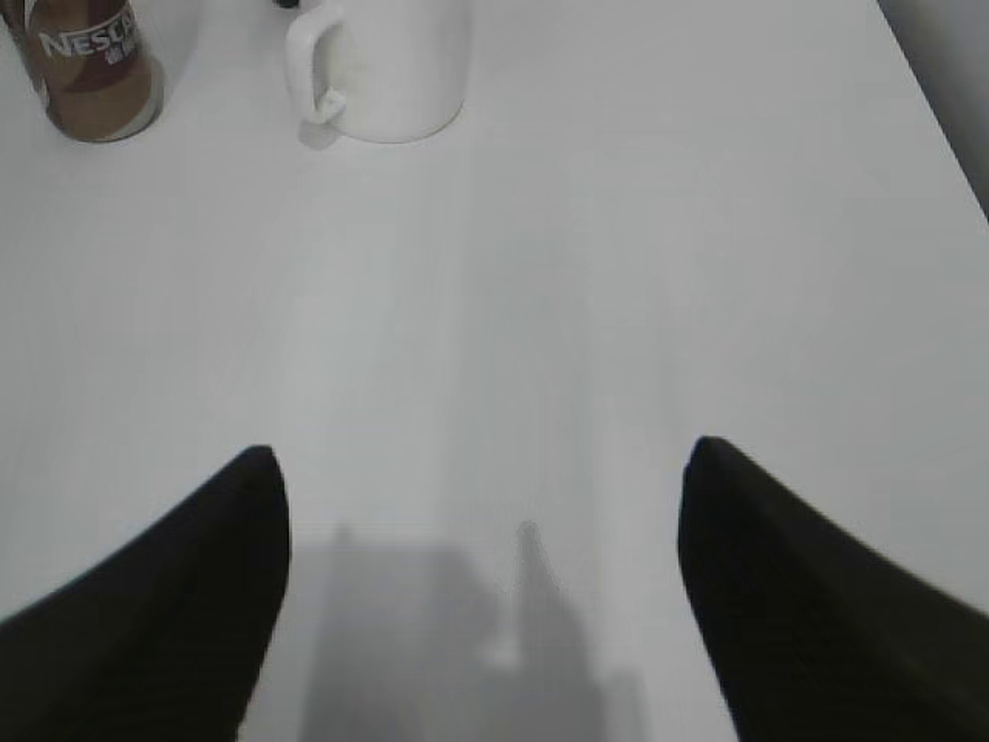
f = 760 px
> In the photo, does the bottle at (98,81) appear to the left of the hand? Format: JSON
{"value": true}
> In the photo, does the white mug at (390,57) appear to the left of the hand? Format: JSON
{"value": true}
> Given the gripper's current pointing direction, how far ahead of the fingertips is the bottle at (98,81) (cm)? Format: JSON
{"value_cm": 28.1}
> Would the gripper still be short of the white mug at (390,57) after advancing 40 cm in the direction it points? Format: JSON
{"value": false}
